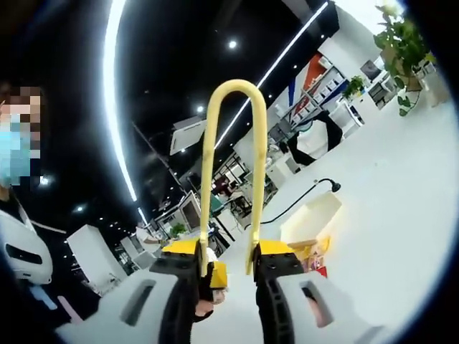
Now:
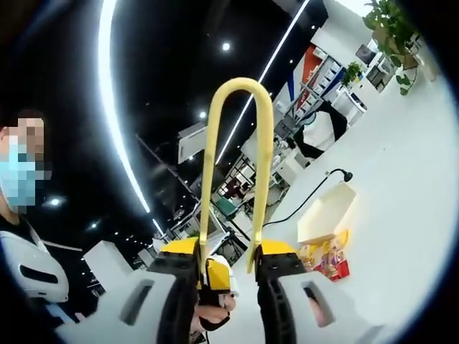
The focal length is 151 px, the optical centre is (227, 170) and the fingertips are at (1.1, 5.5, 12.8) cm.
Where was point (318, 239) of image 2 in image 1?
[300, 243]
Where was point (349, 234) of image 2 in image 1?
[331, 242]
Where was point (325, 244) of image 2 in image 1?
[307, 249]
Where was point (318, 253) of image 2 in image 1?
[299, 257]
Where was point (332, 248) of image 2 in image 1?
[313, 253]
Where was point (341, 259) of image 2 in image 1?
[320, 264]
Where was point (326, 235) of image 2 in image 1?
[309, 240]
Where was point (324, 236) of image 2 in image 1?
[306, 241]
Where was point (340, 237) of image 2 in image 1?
[321, 244]
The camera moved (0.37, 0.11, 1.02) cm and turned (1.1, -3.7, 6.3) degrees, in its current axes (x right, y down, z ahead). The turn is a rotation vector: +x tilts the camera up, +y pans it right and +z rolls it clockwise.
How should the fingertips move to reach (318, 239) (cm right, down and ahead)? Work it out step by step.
Match in image 1: (300, 243)
Lens distortion: too large to triangulate
Estimated depth: about 27.0 cm
Right of the camera: about 20.6 cm
Down from the camera: about 15.4 cm
From the fingertips = (right, down, depth) - fingertips = (20.6, 15.4, 27.0) - (1.1, 5.5, 12.8) = (19.5, 9.9, 14.2) cm
Between the fingers? no
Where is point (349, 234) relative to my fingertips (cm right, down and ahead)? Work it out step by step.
Match in image 1: (331, 242)
Lens distortion: too large to triangulate
Estimated depth: about 20.7 cm
Right of the camera: about 24.4 cm
Down from the camera: about 12.8 cm
From the fingertips = (right, down, depth) - fingertips = (24.4, 12.8, 20.7) - (1.1, 5.5, 12.8) = (23.3, 7.3, 7.9) cm
Between the fingers? no
